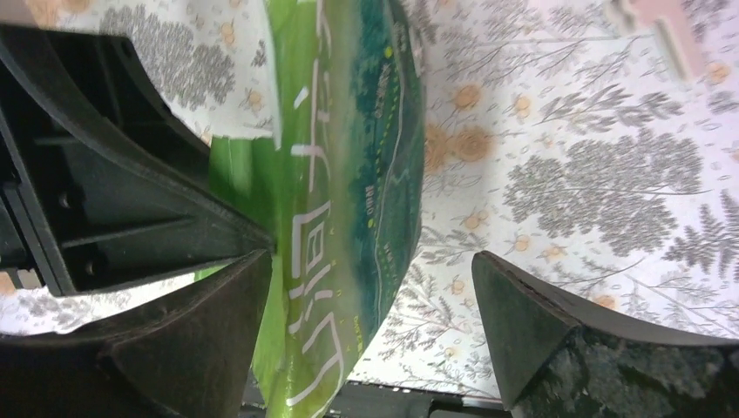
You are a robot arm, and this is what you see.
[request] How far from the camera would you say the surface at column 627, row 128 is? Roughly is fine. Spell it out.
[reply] Thirty centimetres
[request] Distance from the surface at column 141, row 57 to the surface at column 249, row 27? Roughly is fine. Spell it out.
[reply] Ten centimetres
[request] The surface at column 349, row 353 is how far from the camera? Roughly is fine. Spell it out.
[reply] Eighteen centimetres
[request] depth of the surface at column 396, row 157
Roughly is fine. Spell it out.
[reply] Twenty centimetres
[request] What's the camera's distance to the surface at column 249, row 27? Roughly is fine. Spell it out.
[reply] Thirty-two centimetres
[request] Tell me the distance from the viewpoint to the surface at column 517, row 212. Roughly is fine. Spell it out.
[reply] Thirty-three centimetres
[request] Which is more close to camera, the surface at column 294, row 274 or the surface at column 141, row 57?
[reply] The surface at column 294, row 274
